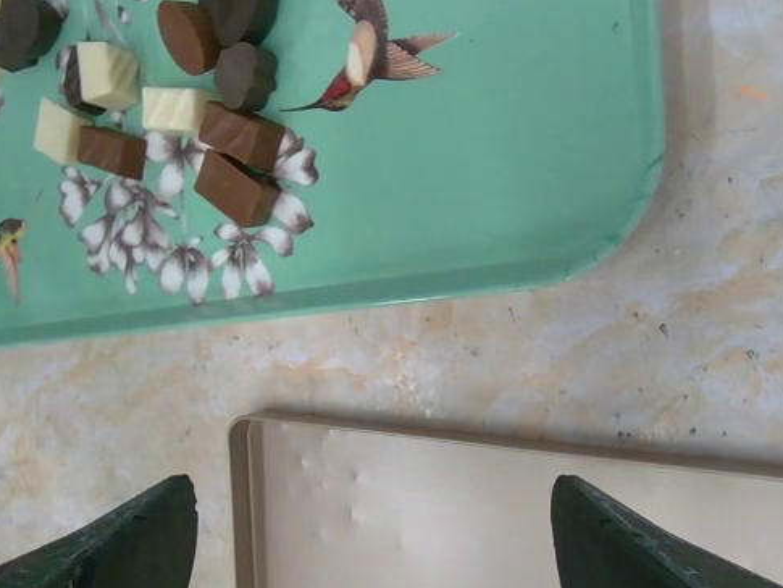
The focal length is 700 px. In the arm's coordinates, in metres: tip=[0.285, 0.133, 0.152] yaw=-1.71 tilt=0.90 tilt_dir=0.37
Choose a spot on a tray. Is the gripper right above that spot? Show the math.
Tray: pixel (470, 184)
Going straight down, the gripper lands at: (569, 411)
Offset right in the picture ≈ -0.038 m
Offset up in the picture ≈ 0.086 m
Picture right, in the arm's axes = (cos(yaw), sin(yaw)) = (cos(-1.71), sin(-1.71)) = (-0.139, -0.990)
Picture up, in the arm's axes = (-sin(yaw), cos(yaw)) = (0.990, -0.139)
Move = offset right × picture right + offset up × picture up = -0.038 × (-0.139, -0.990) + 0.086 × (0.990, -0.139) = (0.090, 0.026) m
New position = tip + move = (0.285, 0.133) + (0.090, 0.026) = (0.375, 0.159) m
Length of the move = √(0.090² + 0.026²) = 0.094 m
Lined up (within 0.02 m)? 0.094 ≥ 0.02, so no
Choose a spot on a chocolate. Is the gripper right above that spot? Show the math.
Chocolate: pixel (238, 191)
Going straight down, the gripper lands at: (569, 411)
Offset right in the picture ≈ -0.141 m
Offset up in the picture ≈ 0.089 m
Picture right, in the arm's axes = (cos(yaw), sin(yaw)) = (cos(-1.71), sin(-1.71)) = (-0.139, -0.990)
Picture up, in the arm's axes = (-sin(yaw), cos(yaw)) = (0.990, -0.139)
Move = offset right × picture right + offset up × picture up = -0.141 × (-0.139, -0.990) + 0.089 × (0.990, -0.139) = (0.108, 0.127) m
New position = tip + move = (0.285, 0.133) + (0.108, 0.127) = (0.393, 0.260) m
Length of the move = √(0.108² + 0.127²) = 0.167 m
Lined up (within 0.02 m)? 0.167 ≥ 0.02, so no
